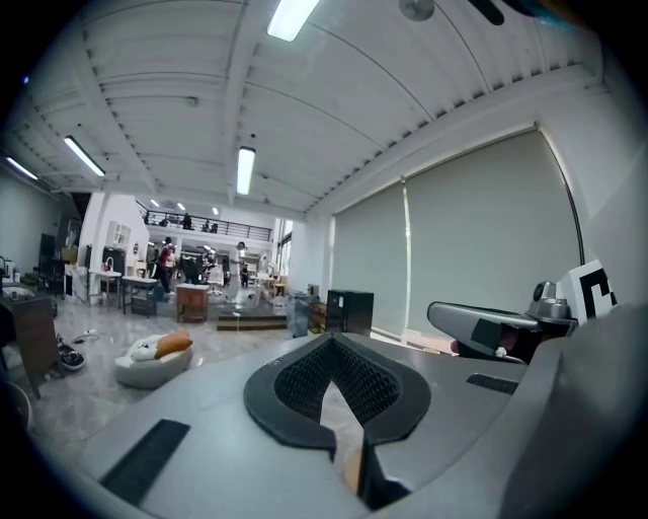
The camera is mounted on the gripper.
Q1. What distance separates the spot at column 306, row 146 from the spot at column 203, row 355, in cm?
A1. 305

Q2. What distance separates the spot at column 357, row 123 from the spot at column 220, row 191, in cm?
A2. 297

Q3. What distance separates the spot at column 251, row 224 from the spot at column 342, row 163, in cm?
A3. 449

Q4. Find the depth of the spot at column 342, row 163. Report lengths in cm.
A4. 210

